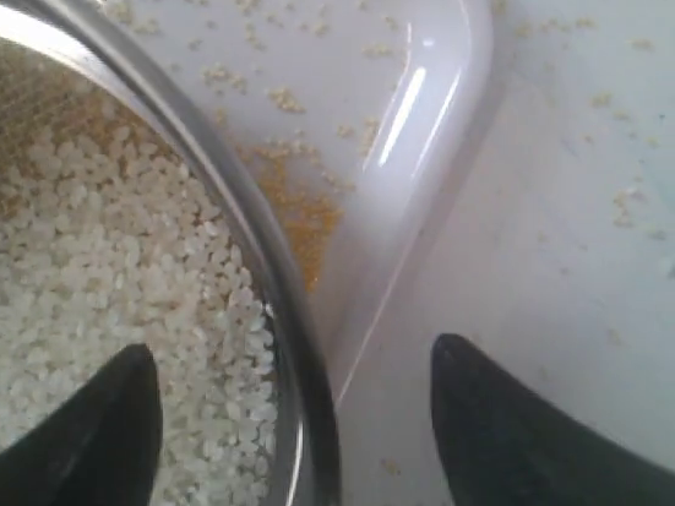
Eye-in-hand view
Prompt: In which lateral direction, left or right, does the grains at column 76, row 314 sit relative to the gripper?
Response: Left

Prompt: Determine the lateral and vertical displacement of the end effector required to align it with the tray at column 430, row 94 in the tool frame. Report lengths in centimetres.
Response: Right: 3.5 centimetres and up: 5.3 centimetres

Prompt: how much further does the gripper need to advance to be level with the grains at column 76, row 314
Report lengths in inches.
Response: Around 1.3 inches

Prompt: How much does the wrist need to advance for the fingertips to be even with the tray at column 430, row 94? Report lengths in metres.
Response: Around 0.046 metres

